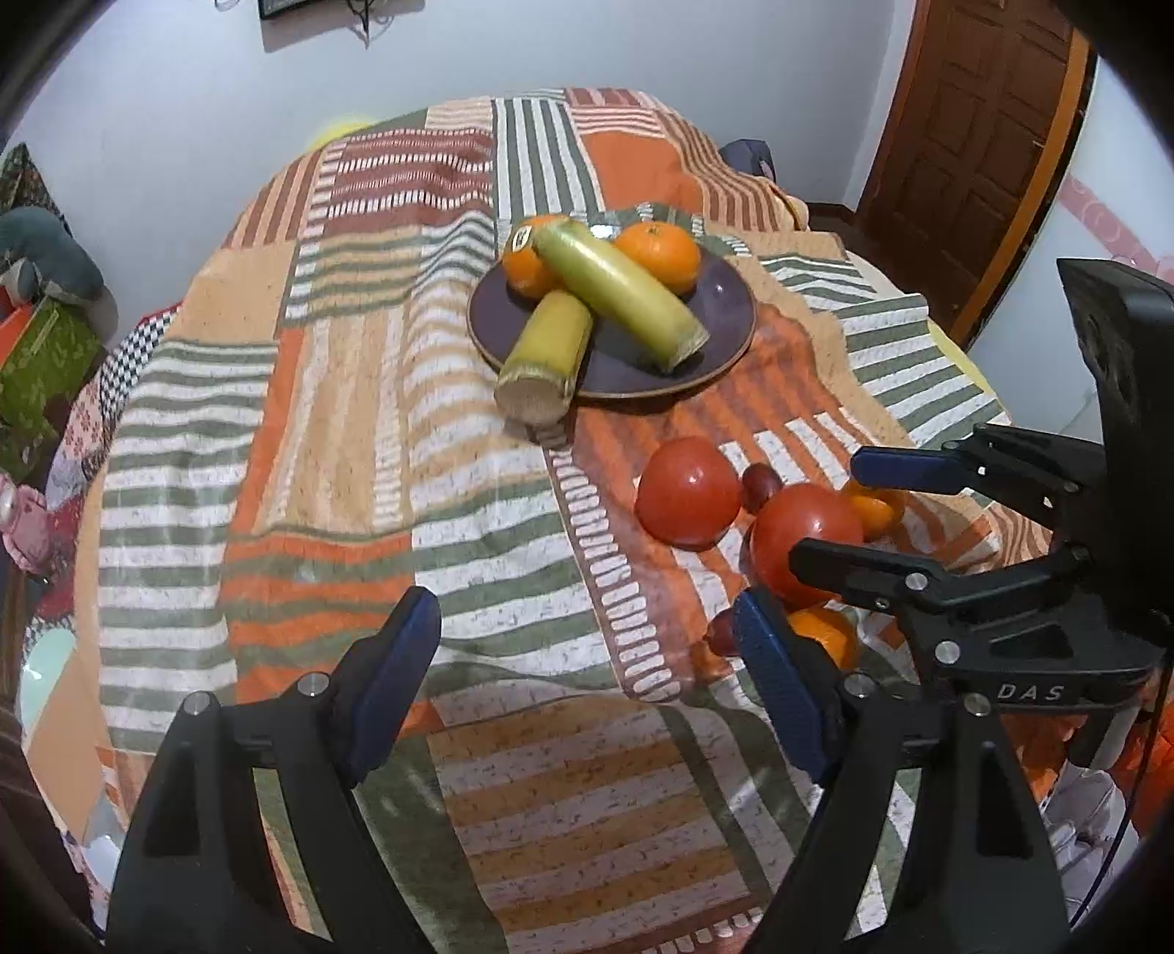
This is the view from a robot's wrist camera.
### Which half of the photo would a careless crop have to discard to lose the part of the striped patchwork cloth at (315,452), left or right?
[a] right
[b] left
b

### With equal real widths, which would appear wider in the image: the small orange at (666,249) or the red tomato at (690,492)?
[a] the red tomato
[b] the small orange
a

